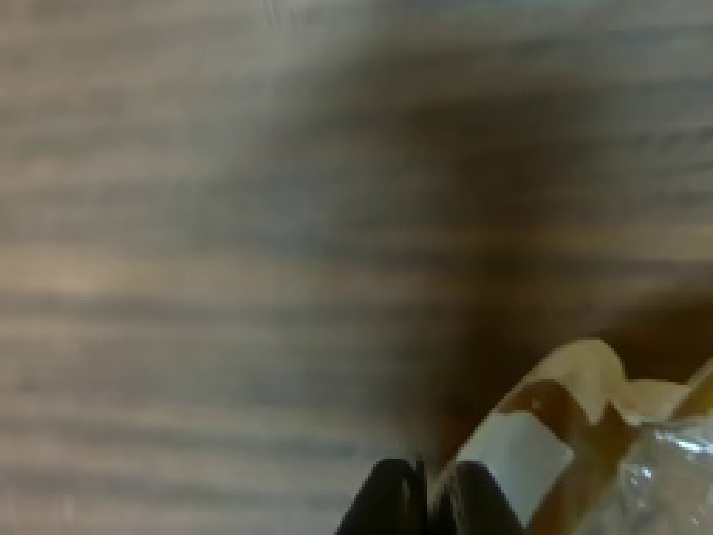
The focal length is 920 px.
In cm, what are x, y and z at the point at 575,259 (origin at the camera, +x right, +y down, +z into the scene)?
(3.6, -0.1, 14.9)

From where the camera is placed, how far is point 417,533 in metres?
0.084

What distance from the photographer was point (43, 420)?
0.167m

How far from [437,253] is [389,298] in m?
0.011

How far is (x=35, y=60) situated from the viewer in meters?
0.153

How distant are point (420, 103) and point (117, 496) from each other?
0.283 feet

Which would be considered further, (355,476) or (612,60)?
(355,476)

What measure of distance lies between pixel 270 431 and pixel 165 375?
2.0cm

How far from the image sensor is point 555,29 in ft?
0.463

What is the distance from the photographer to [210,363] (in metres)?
0.160

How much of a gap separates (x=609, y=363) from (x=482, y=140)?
0.139 feet

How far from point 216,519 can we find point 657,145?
0.098 meters

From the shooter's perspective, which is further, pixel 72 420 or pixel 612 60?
pixel 72 420

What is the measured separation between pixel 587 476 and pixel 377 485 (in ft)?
0.245

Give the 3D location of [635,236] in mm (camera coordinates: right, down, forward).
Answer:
(45, -5, 147)

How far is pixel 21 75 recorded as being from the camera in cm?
15.4

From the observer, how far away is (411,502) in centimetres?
8.7

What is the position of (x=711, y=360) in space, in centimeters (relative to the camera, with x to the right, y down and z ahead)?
(5.8, 1.5, 14.9)

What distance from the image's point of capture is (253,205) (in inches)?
6.04

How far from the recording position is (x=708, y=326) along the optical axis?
14.8cm
